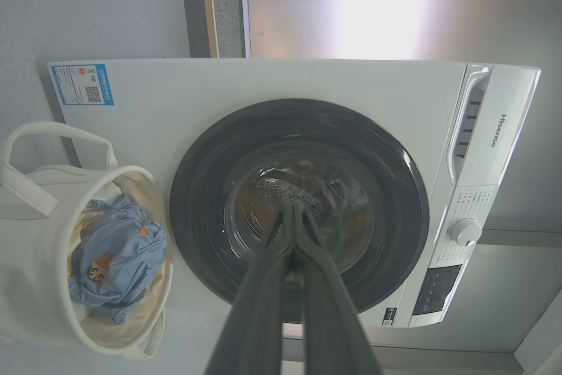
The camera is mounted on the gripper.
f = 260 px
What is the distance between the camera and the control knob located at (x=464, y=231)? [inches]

18.7 inches

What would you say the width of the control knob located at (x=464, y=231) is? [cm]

5.3 centimetres

